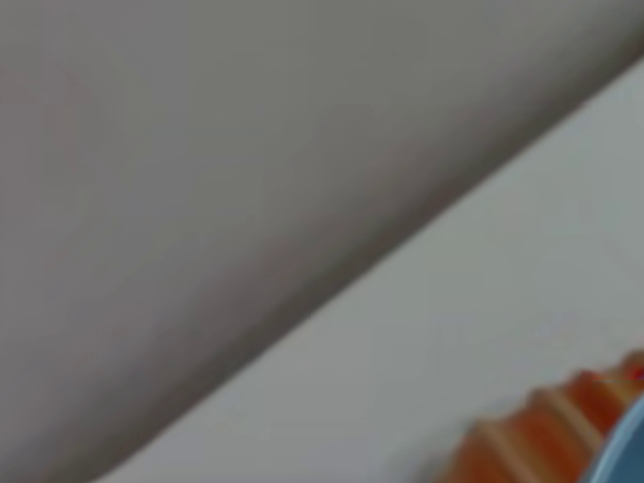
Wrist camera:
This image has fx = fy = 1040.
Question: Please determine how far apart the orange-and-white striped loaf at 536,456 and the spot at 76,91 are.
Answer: 0.161 metres

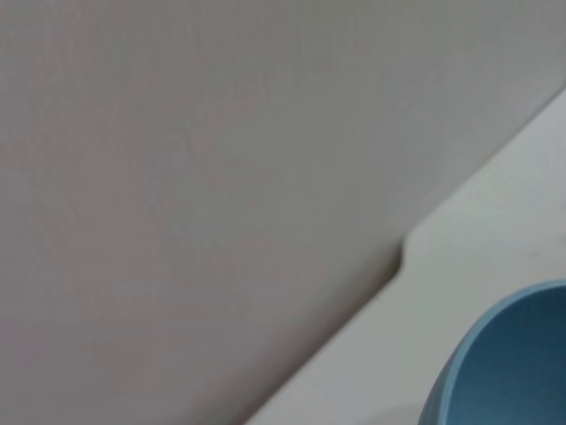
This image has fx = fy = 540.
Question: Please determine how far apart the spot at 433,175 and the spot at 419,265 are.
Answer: 0.095 metres

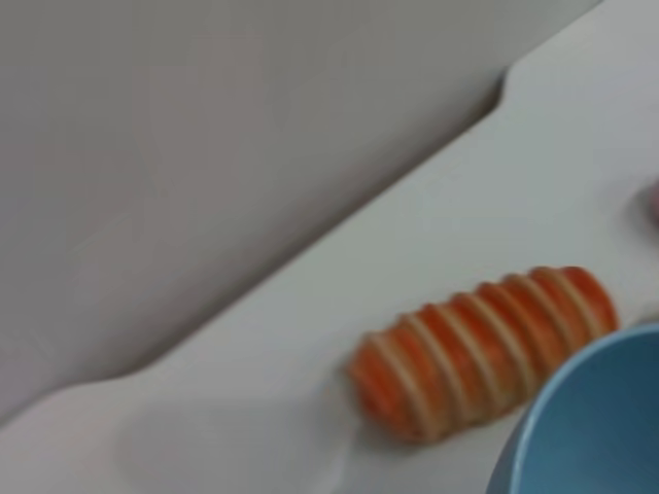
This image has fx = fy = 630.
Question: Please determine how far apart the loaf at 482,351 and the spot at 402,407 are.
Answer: 0.048 metres

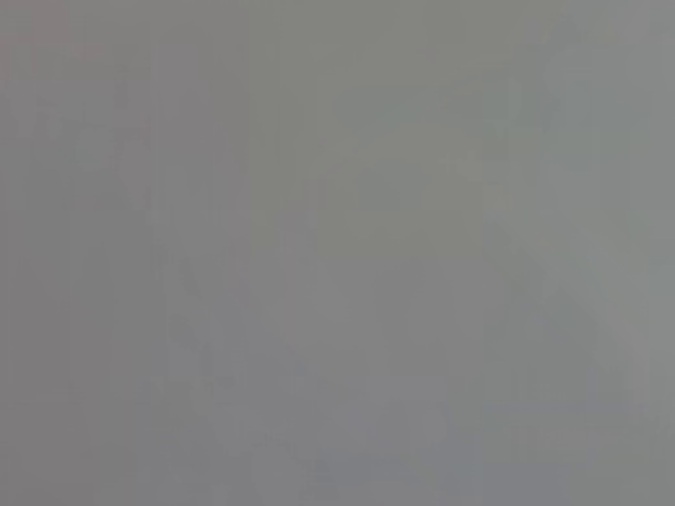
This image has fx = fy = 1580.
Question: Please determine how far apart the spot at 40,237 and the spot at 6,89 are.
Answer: 0.034 metres

